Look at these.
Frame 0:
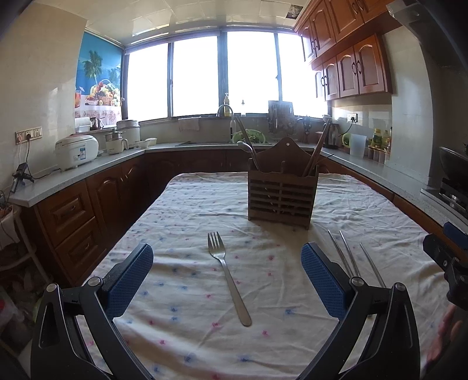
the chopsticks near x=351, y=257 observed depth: 25.2 centimetres
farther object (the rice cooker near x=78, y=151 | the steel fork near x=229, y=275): The rice cooker
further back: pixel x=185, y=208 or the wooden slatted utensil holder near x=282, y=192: Pixel x=185, y=208
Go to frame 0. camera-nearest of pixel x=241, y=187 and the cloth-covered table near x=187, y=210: The cloth-covered table near x=187, y=210
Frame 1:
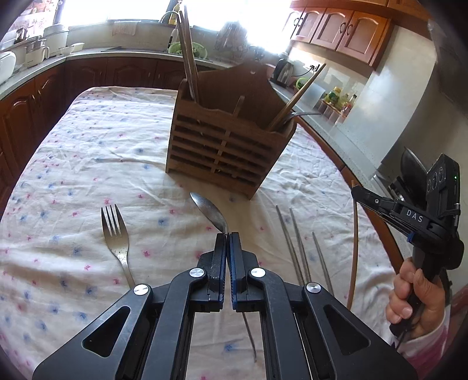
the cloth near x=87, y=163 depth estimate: 21.4 centimetres
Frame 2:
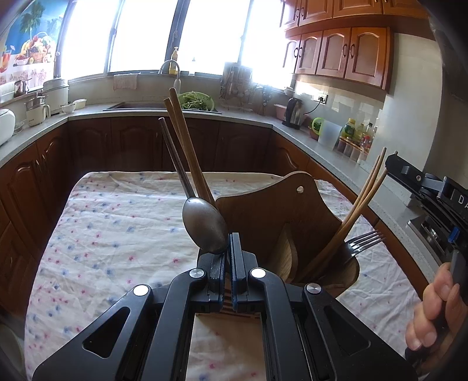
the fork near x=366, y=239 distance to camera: 14.0 centimetres
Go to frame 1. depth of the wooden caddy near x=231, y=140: 21.6 centimetres
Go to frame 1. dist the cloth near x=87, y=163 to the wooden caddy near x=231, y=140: 21.7 centimetres
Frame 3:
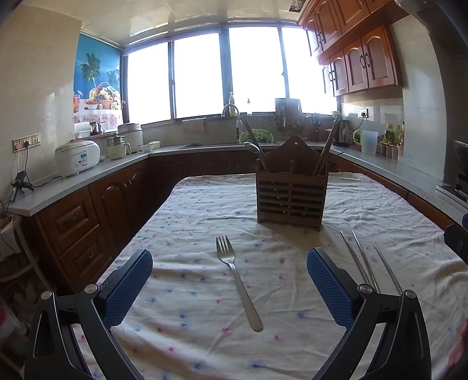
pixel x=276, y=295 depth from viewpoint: 21.7 centimetres
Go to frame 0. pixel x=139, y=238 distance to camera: 33.4 centimetres
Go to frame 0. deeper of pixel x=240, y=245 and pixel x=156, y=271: Pixel x=240, y=245
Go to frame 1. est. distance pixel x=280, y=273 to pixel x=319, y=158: 43.3 centimetres
